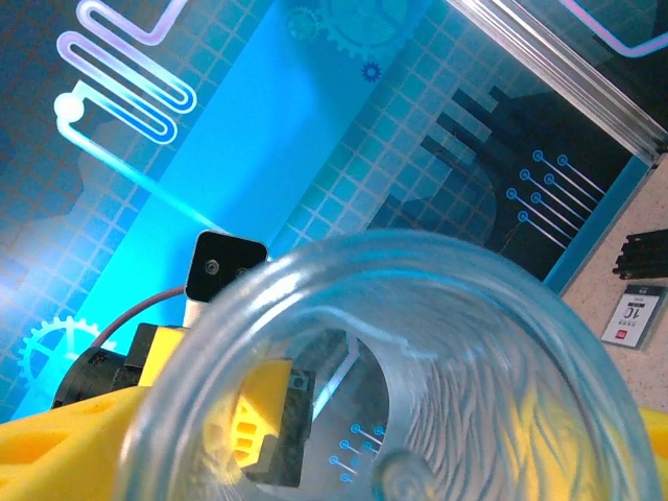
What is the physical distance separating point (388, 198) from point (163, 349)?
523 mm

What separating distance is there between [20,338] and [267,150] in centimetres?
47.7

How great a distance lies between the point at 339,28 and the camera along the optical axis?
23.65 inches

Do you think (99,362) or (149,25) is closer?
(99,362)

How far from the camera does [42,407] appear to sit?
25.17 inches

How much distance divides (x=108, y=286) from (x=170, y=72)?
333mm

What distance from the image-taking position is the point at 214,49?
588 millimetres

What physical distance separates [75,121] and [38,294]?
266mm

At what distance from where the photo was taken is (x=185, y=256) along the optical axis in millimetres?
625

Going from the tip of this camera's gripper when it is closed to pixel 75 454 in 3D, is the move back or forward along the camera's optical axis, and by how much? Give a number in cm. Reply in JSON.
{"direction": "back", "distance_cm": 2.8}

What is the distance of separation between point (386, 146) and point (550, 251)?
328mm

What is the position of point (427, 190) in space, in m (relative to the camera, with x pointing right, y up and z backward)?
(0.145, 0.102, -0.646)

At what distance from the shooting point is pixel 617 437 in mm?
65

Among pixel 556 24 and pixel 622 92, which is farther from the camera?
pixel 622 92

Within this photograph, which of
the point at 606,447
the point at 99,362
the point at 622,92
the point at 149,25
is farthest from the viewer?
the point at 622,92

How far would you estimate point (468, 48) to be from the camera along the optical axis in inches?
24.49

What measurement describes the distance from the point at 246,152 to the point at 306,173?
94 mm

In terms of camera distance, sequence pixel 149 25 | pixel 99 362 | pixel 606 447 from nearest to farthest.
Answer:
pixel 606 447 < pixel 99 362 < pixel 149 25

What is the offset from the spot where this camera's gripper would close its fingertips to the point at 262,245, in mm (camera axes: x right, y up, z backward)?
(-44, 40, -149)

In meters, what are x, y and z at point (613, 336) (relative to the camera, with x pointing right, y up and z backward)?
(0.330, -0.098, -0.481)

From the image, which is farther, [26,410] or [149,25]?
[26,410]

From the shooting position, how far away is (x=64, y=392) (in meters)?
0.253

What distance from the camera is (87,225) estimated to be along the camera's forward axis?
0.606 metres

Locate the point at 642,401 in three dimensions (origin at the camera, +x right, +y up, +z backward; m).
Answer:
(0.318, -0.152, -0.419)

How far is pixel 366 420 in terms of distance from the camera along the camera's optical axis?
0.666 metres

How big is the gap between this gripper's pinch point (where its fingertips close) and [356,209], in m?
0.558

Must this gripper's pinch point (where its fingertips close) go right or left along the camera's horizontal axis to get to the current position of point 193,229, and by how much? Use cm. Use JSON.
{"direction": "left", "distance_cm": 21.7}
